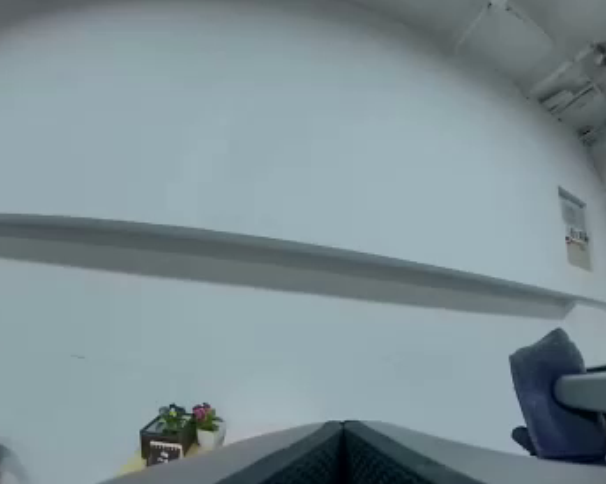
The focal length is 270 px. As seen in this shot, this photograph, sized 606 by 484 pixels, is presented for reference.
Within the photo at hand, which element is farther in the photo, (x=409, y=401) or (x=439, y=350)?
(x=439, y=350)

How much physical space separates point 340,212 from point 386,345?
582 mm

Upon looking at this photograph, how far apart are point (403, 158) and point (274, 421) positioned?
47.68 inches

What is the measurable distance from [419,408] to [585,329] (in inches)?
63.50

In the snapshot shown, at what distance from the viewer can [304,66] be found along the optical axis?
117.1cm

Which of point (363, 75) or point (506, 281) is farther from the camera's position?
point (363, 75)

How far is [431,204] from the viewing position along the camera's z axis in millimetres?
1068

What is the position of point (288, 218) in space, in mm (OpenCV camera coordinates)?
(-49, -83, 945)

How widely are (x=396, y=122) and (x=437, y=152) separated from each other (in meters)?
0.235

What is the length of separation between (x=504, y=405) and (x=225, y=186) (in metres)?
1.718

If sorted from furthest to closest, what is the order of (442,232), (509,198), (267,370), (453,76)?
(453,76), (509,198), (442,232), (267,370)

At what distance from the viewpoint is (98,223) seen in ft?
2.884

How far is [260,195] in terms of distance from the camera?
3.129 ft

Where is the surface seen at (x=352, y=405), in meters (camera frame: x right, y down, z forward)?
(0.189, 0.659, 0.932)

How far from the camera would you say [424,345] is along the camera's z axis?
1.049m

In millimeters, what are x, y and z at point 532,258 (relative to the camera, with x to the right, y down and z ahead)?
(1198, 40, 1106)

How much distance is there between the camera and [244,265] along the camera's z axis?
1.032 metres

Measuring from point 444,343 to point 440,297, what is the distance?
8.69 inches

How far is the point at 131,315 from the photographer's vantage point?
3.012 feet

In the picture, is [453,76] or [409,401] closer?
[409,401]

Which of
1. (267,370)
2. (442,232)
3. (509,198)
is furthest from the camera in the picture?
(509,198)

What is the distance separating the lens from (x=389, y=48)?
4.371 feet

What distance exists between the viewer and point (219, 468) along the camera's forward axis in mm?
63
